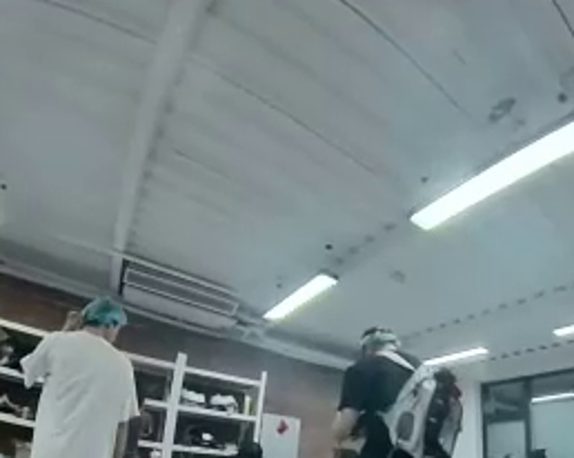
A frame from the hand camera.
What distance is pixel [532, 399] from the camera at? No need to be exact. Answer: 135 in
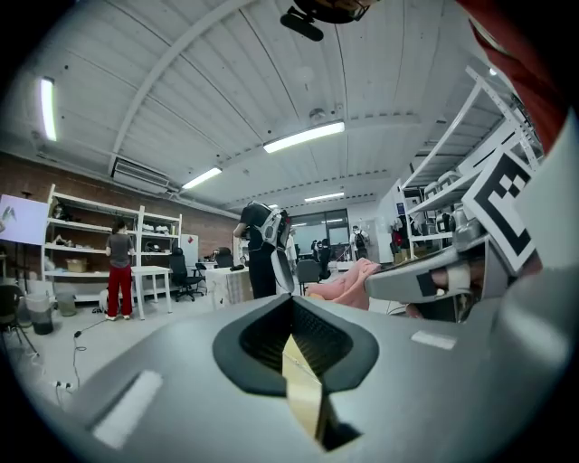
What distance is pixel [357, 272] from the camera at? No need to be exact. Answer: 46 in
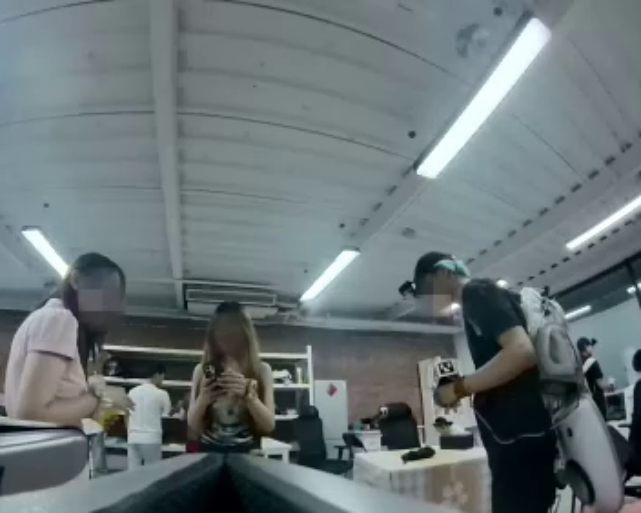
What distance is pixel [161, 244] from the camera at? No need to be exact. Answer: 102 in
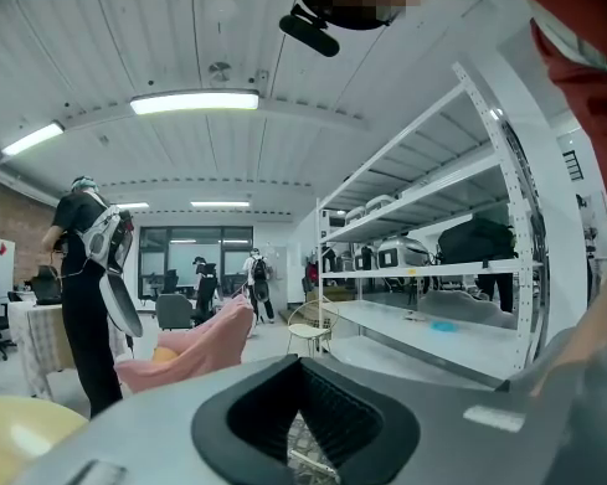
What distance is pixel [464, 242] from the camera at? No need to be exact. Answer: 28 in
